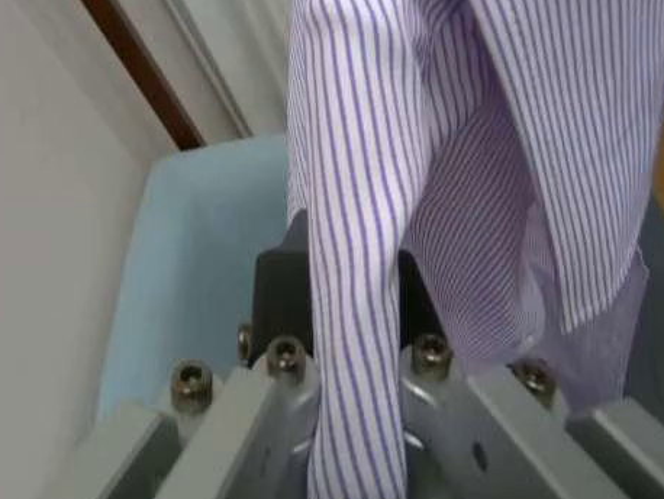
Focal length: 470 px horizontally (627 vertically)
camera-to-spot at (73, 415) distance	51.9 centimeters
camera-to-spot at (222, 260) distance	76.0 centimeters
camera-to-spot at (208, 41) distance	116.6 centimeters
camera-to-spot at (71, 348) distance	54.4 centimeters
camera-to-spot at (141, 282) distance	65.6 centimeters
